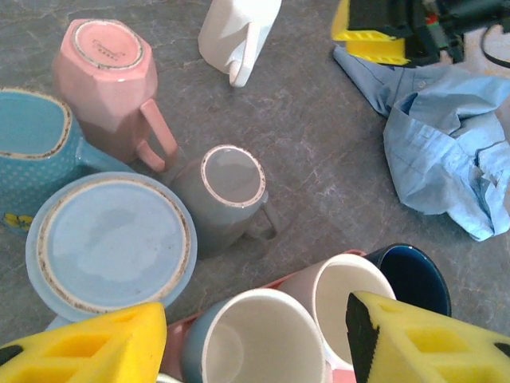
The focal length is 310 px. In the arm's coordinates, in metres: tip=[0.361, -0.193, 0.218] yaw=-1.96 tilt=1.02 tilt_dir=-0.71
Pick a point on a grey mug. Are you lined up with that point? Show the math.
Grey mug: at (220, 187)
Spot straight below the gripper: (147, 340)
Offset right in the image: about 0.021 m
Offset up in the image: about 0.097 m
Image right, in the arm's axes = (cos(yaw), sin(yaw)) = (cos(-1.96), sin(-1.96)) = (-0.379, -0.925)
Image up, in the arm's axes = (-sin(yaw), cos(yaw)) = (0.925, -0.379)
Move = offset right * image right + offset up * image up = 0.021 * (-0.379, -0.925) + 0.097 * (0.925, -0.379) = (0.082, -0.056) m
Goal = tip + move = (0.361, -0.193) + (0.082, -0.056) = (0.443, -0.249) m
Length of the move = sqrt(0.082^2 + (-0.056)^2) = 0.099 m
Lined up (within 0.02 m)? 0.099 >= 0.02, so no
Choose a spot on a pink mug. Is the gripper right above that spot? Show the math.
Pink mug: at (105, 76)
Spot straight below the gripper: (147, 340)
Offset right in the image: about -0.070 m
Offset up in the image: about 0.159 m
Image right, in the arm's axes = (cos(yaw), sin(yaw)) = (cos(-1.96), sin(-1.96)) = (-0.379, -0.925)
Image up, in the arm's axes = (-sin(yaw), cos(yaw)) = (0.925, -0.379)
Move = offset right * image right + offset up * image up = -0.070 * (-0.379, -0.925) + 0.159 * (0.925, -0.379) = (0.174, 0.004) m
Goal = tip + move = (0.361, -0.193) + (0.174, 0.004) = (0.535, -0.189) m
Length of the move = sqrt(0.174^2 + 0.004^2) = 0.174 m
Lined up (within 0.02 m)? 0.174 >= 0.02, so no
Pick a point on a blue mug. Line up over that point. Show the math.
Blue mug: at (46, 153)
Spot straight below the gripper: (147, 340)
Offset right in the image: about -0.088 m
Offset up in the image: about 0.094 m
Image right, in the arm's axes = (cos(yaw), sin(yaw)) = (cos(-1.96), sin(-1.96)) = (-0.379, -0.925)
Image up, in the arm's axes = (-sin(yaw), cos(yaw)) = (0.925, -0.379)
Move = offset right * image right + offset up * image up = -0.088 * (-0.379, -0.925) + 0.094 * (0.925, -0.379) = (0.120, 0.046) m
Goal = tip + move = (0.361, -0.193) + (0.120, 0.046) = (0.481, -0.147) m
Length of the move = sqrt(0.120^2 + 0.046^2) = 0.129 m
Lined up to begin with (within 0.02 m)? 0.129 >= 0.02, so no
